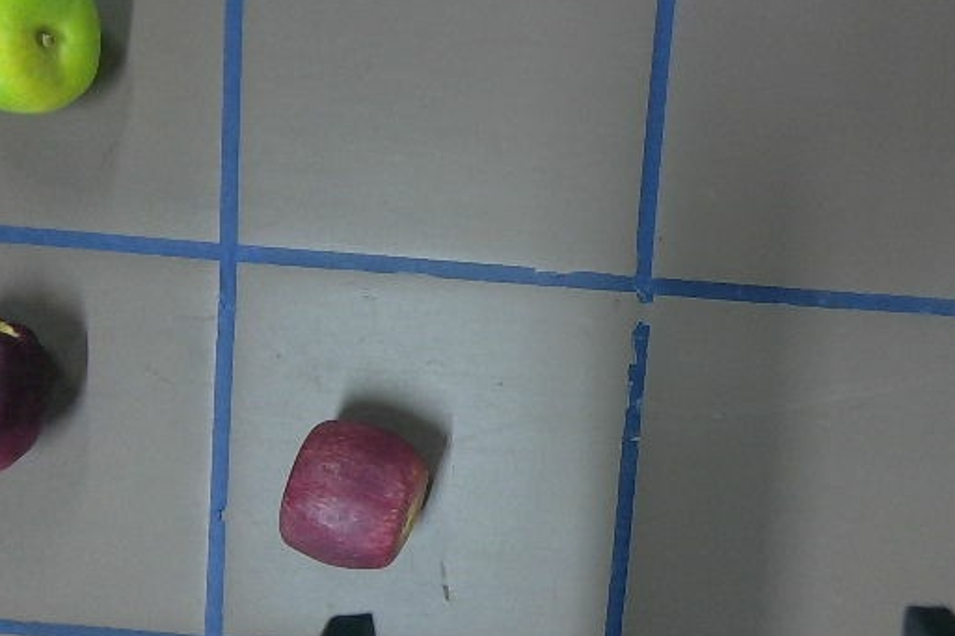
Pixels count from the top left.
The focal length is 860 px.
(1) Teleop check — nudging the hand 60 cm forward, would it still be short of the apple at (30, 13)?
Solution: No.
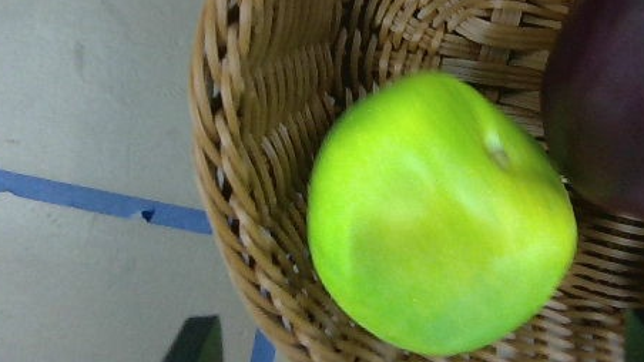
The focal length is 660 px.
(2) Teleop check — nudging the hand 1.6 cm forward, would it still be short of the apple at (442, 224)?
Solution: Yes.
